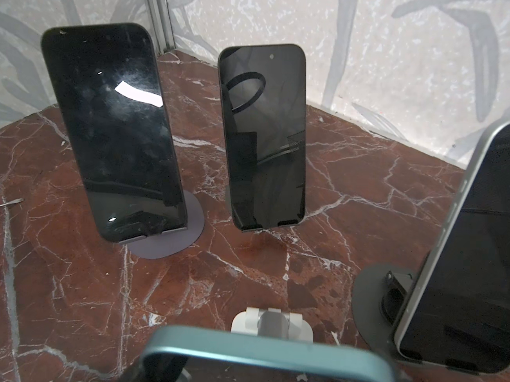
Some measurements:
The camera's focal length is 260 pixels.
Of the black phone @ (262, 72) and the purple stand @ (163, 244), which sits deeper in the scene? Return JSON. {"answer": "purple stand"}
the black phone @ (262, 72) how wide
[inches] Return JSON. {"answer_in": 2.8}
how far away is the purple stand @ (163, 244) from the black phone @ (262, 72)
[inches] Return JSON. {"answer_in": 7.0}
